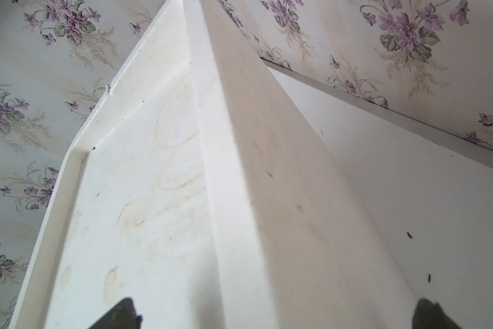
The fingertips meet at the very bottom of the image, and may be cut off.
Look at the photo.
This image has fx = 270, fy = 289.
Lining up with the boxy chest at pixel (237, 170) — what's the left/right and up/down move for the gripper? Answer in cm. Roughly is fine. left 1 centimetre, up 5 centimetres
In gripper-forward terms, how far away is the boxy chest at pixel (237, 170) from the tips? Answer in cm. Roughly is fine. 1 centimetre
